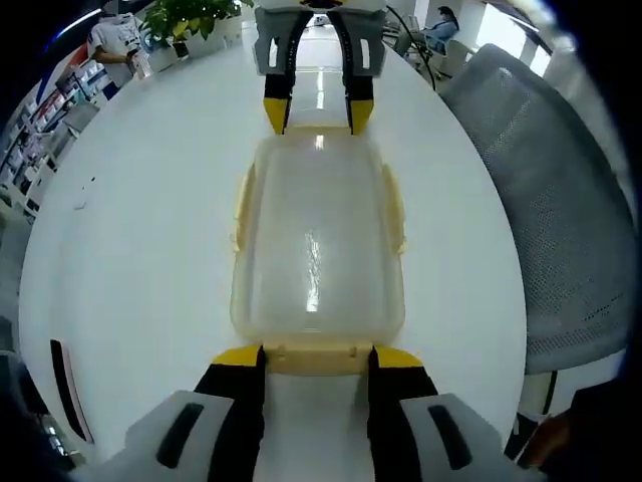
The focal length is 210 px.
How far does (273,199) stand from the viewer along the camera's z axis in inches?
5.78

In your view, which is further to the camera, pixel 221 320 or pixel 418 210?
pixel 418 210

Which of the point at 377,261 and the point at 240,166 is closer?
the point at 377,261

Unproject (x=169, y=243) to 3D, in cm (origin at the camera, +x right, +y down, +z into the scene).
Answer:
(-12.4, -0.5, 14.7)

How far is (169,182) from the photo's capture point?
0.563 ft

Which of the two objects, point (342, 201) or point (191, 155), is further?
point (191, 155)

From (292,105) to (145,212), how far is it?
20.3 cm

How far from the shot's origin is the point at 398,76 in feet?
0.88

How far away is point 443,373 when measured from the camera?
0.366 feet

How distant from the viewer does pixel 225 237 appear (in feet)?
0.49

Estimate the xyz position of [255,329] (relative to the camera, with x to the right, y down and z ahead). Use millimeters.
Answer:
(-38, 49, 119)

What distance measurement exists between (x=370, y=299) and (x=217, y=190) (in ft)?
0.49

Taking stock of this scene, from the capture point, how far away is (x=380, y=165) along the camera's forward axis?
168mm

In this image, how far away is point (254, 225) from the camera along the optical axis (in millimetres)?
140

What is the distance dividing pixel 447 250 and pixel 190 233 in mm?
207

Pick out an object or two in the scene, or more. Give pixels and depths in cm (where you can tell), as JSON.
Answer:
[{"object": "grey mesh chair", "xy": [542, 201]}, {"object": "white table", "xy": [140, 231], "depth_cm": 15.1}, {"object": "clear plastic container", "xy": [316, 241]}, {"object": "potted plant", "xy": [186, 20]}, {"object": "end latch", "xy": [316, 353], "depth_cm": 10.4}]

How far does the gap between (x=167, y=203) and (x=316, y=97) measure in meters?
0.21

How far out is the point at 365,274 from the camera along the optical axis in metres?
0.13
